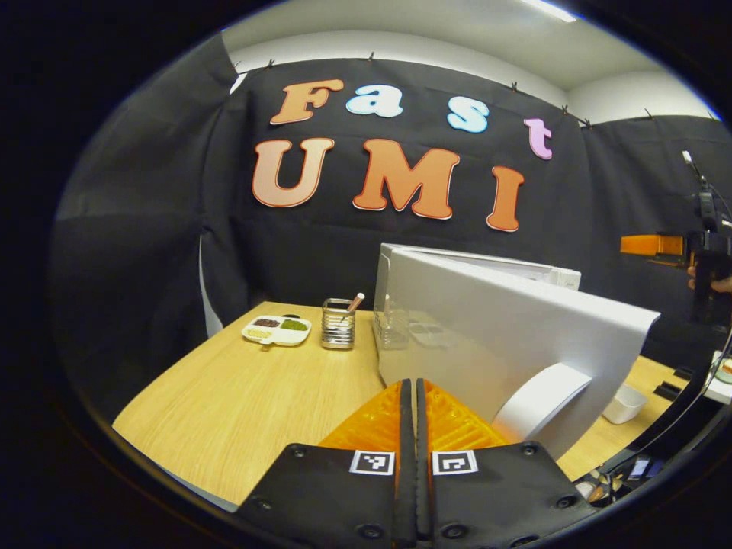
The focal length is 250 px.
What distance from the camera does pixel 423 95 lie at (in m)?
0.761

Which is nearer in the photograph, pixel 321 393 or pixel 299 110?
pixel 321 393

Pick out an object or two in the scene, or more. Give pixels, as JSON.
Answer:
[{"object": "swung-out microwave door", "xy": [502, 343]}]

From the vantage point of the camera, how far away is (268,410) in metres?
0.279

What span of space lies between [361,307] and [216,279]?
0.617m

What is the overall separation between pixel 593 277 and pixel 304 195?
1414 millimetres

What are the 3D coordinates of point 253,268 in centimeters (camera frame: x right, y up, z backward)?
(-45.0, 2.7, -90.0)

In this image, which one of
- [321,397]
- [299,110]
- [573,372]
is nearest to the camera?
[573,372]

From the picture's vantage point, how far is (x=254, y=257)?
2.890ft

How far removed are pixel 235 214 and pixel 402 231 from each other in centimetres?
66.8

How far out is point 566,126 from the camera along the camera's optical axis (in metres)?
0.765

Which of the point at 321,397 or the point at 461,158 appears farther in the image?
the point at 461,158

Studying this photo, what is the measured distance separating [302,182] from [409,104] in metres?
0.577

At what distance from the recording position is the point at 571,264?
86.2cm

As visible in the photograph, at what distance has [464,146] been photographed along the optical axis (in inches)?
31.37

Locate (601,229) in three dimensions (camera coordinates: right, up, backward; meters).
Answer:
(1.193, 0.284, -0.794)

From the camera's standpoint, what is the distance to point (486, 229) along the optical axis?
856 mm

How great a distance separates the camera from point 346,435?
8.5cm
